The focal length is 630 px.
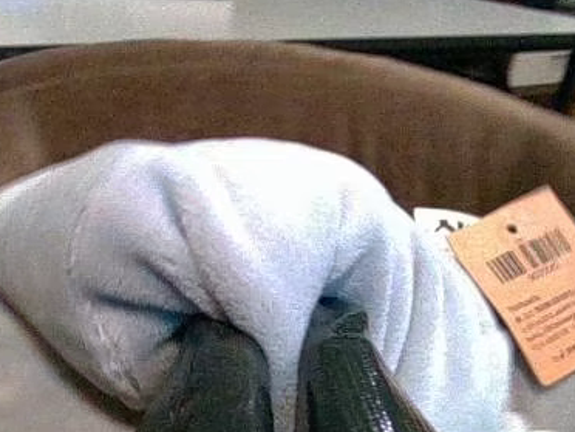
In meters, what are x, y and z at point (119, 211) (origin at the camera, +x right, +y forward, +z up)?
(-0.025, 0.093, 0.001)

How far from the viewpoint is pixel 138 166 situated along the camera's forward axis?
0.320 ft

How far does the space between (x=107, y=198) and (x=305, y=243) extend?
0.102 ft

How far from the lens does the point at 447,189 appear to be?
63.1cm

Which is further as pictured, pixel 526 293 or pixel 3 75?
pixel 3 75

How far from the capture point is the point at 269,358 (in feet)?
0.270

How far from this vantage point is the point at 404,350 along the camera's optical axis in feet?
0.352

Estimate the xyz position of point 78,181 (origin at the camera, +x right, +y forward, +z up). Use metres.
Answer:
(-0.035, 0.103, 0.006)

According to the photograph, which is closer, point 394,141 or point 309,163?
point 309,163

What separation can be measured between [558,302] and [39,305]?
0.467ft

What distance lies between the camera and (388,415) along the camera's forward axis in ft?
0.224

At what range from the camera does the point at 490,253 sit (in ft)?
0.596

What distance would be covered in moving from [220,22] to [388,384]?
0.847 meters

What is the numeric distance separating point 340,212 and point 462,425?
42 millimetres

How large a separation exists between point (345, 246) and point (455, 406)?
3.5 centimetres

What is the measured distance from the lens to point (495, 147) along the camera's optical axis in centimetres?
63.8

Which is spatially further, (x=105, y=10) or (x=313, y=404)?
(x=105, y=10)

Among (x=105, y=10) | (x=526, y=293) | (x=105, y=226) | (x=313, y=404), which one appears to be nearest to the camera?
(x=313, y=404)

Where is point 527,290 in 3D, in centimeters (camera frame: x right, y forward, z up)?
(6.6, 18.0, -2.1)

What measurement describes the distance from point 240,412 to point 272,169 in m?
0.045

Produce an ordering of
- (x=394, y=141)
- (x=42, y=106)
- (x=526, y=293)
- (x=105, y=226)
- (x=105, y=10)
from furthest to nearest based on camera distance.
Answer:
(x=105, y=10)
(x=394, y=141)
(x=42, y=106)
(x=526, y=293)
(x=105, y=226)

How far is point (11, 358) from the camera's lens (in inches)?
4.66

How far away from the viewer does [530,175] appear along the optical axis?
2.030 ft
